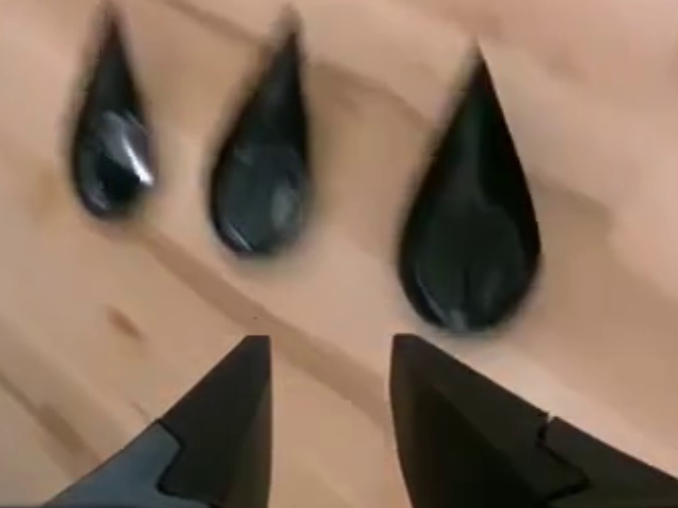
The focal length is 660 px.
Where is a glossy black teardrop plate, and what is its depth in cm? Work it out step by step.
Location: (469, 242)
Edge pixels: (425, 177), (537, 225)
Span in pixels = √((537 − 425)² + (225 − 177)²) = 122 px
Actual span ≈ 4.1 cm
Distance from the camera = focal length × actual span ÷ span in pixels = 660 × 4.1 ÷ 122 = 22.2 cm
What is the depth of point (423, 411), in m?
0.089
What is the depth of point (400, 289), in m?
0.255
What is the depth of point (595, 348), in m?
0.225
